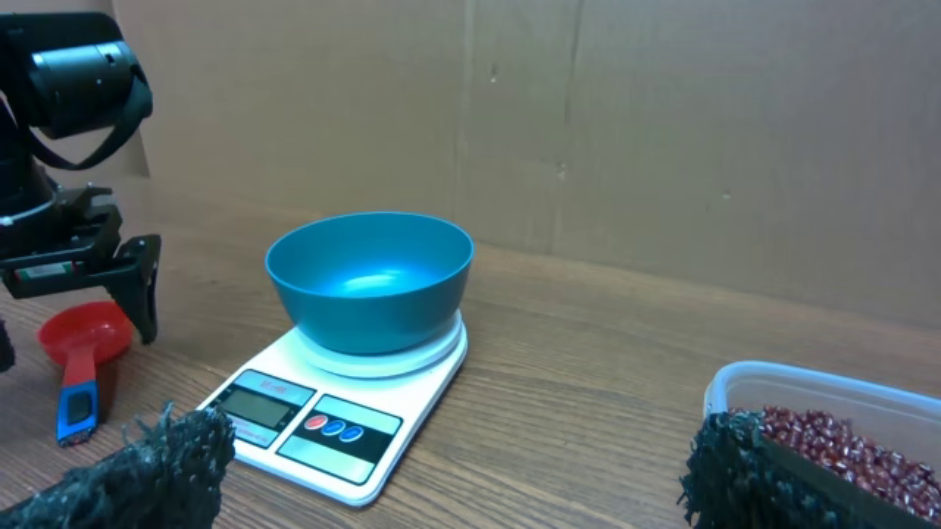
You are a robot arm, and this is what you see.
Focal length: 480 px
[INFO] fingertip distance (the bowl located at 368,269): 39 centimetres
[INFO] Euclidean distance to the white scale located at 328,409 from fingertips: 27 centimetres
